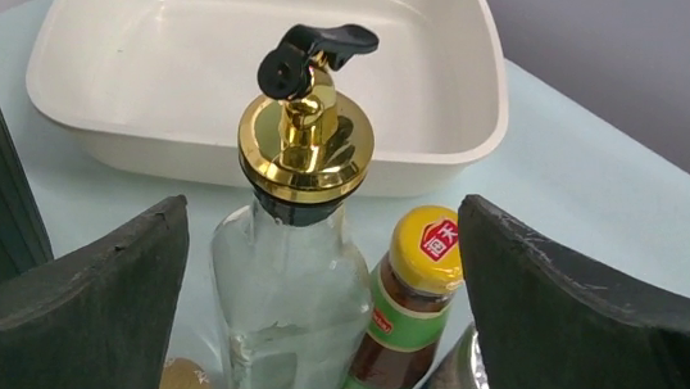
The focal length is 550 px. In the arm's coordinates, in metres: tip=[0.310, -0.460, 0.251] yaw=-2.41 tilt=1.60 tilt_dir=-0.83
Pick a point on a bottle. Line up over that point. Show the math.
Bottle: pixel (289, 263)
Going straight down, the gripper lands at: (322, 212)
Offset right in the image ≈ -0.007 m
Offset up in the image ≈ -0.002 m
Image right, in the arm's axes = (cos(yaw), sin(yaw)) = (cos(-2.41), sin(-2.41)) = (-0.744, -0.668)
Image up, in the arm's axes = (-sin(yaw), cos(yaw)) = (0.668, -0.744)
Move = offset right × image right + offset up × image up = -0.007 × (-0.744, -0.668) + (-0.002) × (0.668, -0.744) = (0.004, 0.006) m
Goal = tip + move = (0.310, -0.460) + (0.004, 0.006) = (0.314, -0.454) m
Distance to move = √(0.004² + 0.006²) = 0.007 m
Already lined up (within 0.02 m)? 0.007 < 0.02, so yes
